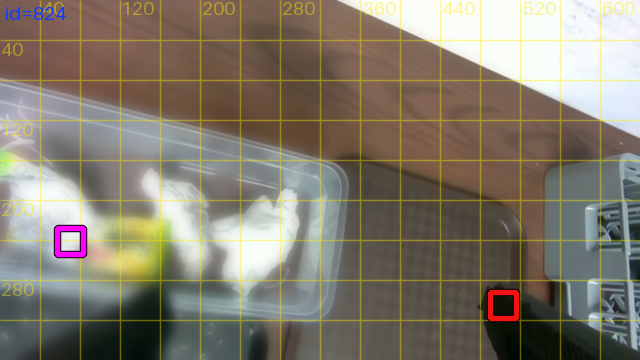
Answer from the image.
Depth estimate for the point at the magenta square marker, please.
28.7 centimeters from the camera.
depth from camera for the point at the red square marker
I'd estimate 8.7 centimeters.
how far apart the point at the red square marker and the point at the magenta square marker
The distance is about 32.9 centimeters.
